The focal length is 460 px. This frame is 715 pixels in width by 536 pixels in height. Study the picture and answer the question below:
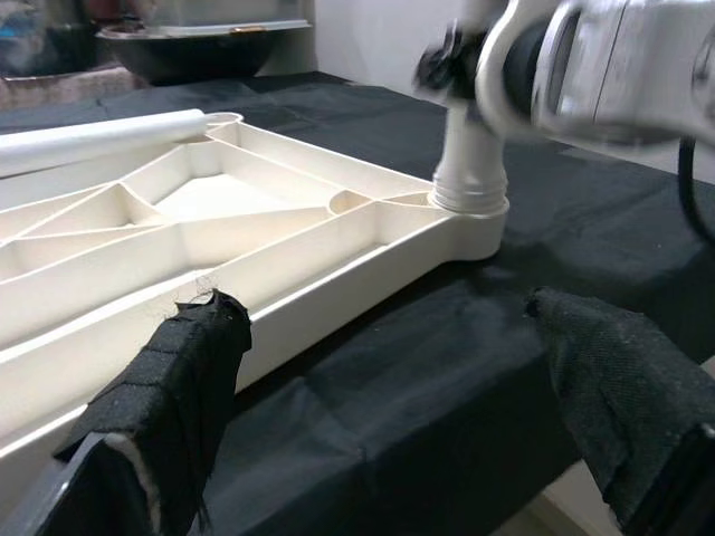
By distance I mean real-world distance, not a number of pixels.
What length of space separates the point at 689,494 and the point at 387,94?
30.96 inches

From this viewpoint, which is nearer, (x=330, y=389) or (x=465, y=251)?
(x=330, y=389)

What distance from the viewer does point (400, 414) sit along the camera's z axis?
19.1 centimetres

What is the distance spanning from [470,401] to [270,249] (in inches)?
4.99

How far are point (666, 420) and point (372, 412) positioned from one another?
0.448 ft

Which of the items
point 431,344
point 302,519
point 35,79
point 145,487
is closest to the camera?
point 145,487

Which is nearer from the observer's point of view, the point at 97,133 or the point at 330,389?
the point at 330,389

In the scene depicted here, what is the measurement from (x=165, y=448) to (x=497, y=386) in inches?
6.85

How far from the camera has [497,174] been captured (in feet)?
0.91

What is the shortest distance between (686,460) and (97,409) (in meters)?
0.08

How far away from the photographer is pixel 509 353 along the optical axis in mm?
218

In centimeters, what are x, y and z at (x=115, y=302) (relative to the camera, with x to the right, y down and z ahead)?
(-13.4, 1.8, 24.8)

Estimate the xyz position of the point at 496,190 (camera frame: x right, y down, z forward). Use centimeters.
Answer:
(8.6, -4.9, 28.1)

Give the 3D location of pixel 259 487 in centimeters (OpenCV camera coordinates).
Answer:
(-3.5, 7.7, 15.9)

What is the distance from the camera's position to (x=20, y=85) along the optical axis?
92.4 cm

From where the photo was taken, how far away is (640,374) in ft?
0.23

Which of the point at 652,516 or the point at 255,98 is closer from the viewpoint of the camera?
the point at 652,516

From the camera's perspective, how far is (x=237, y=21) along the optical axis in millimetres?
815

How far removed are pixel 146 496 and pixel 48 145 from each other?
0.38 meters

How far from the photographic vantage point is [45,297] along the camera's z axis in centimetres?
22.6

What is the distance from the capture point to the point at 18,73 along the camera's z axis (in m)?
0.95

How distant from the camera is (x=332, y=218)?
0.887 feet

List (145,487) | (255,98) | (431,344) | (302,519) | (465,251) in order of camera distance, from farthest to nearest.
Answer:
(255,98) → (465,251) → (431,344) → (302,519) → (145,487)
